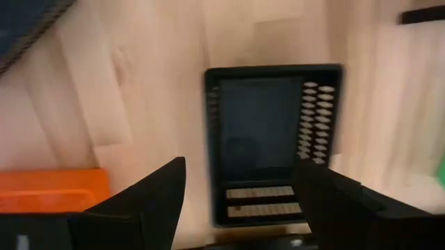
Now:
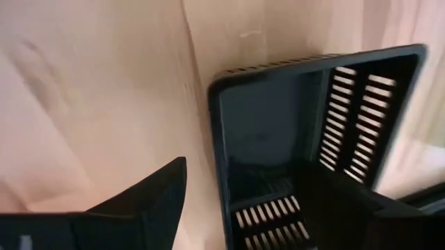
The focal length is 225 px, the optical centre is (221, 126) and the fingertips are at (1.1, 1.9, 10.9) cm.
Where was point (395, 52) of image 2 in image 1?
[321, 67]
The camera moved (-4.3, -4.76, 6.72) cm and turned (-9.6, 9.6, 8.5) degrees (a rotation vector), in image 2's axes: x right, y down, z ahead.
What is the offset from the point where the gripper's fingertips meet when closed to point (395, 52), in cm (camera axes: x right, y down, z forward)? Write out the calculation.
Same point in image 1: (321, 67)
Lens distortion: small
Without the rotation = (321, 67) rotated by (9.6, -9.6, -8.5) degrees = (271, 17)
Shift in x = 271 − 395 = -124 px
Pixels from centre = 271 − 221 = 50 px
Depth = (focal length × move right − pixels from centre × move ahead) ÷ shift = (225 × (-4.3) − 50 × 6.72) ÷ (-124) = (-967.5 − 336) ÷ (-124) = -1303.5 ÷ (-124) = 10.5 cm
Right of the camera = (x − centre x) × depth ÷ focal length = (395 − 221) × 10.5 ÷ 225 = 8.1 cm
Down from the camera = (y − centre y) × depth ÷ focal length = (52 − 126) × 10.5 ÷ 225 = -3.5 cm
From the fingertips = (right, down, depth) − fingertips = (8.1, -3.5, 10.5) − (1.1, 1.9, 10.9) = (7.0, -5.4, -0.4) cm
Between the fingers? no
